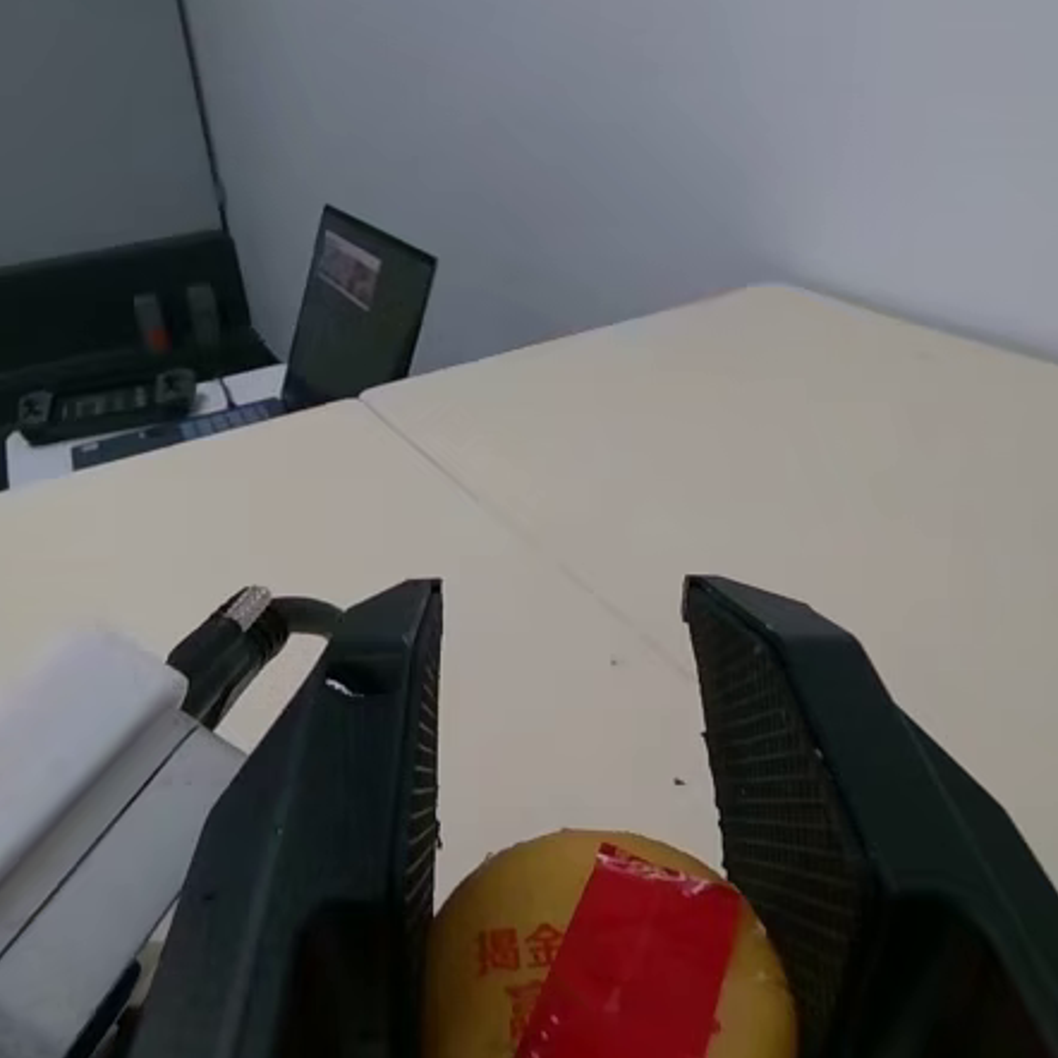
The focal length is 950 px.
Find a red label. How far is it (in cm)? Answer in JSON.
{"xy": [625, 1008], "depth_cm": 6.3}
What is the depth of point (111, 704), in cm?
9.9
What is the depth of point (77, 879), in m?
0.090
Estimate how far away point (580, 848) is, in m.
0.073
